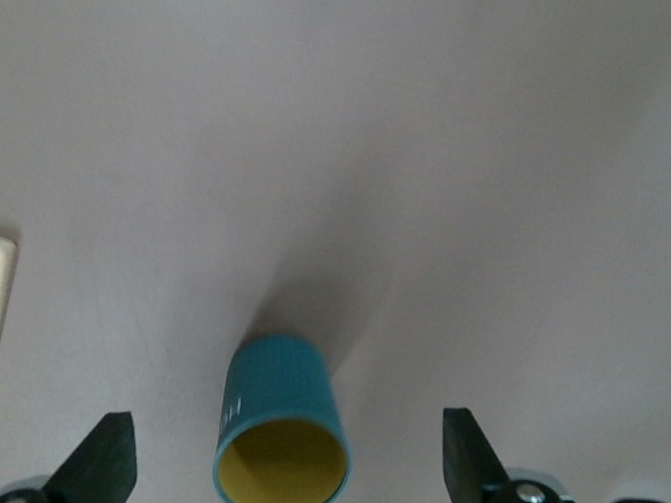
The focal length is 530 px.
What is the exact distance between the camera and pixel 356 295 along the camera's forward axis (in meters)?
0.379

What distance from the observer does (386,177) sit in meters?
0.352

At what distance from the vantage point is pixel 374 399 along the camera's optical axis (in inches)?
16.22

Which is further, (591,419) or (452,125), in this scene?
(591,419)

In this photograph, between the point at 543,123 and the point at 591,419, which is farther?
the point at 591,419

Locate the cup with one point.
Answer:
[279, 436]

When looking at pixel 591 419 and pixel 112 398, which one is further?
pixel 591 419

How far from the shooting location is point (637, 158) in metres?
0.373

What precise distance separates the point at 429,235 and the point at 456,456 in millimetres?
247

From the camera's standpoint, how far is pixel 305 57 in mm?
317

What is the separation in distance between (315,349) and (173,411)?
11.6cm

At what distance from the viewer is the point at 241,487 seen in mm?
314

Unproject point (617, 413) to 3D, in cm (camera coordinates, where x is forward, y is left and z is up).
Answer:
(45.3, -24.0, -13.7)

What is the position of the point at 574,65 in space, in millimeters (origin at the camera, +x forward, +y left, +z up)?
(343, -158, 123)

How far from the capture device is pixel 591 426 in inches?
17.87

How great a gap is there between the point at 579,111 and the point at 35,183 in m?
0.360

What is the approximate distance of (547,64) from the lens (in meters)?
0.340

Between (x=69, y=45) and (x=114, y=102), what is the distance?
0.039 metres
